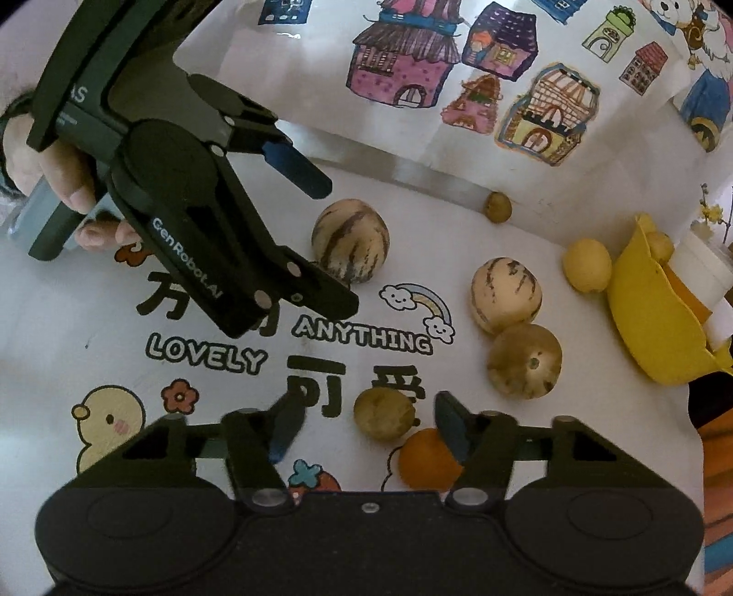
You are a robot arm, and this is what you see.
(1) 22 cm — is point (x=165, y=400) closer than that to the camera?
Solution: Yes.
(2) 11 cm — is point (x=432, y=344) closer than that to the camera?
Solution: No.
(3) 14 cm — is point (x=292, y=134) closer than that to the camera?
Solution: No.
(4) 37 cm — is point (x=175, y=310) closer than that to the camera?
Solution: Yes.
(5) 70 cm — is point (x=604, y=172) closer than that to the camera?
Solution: Yes.
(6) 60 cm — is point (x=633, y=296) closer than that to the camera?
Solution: Yes.
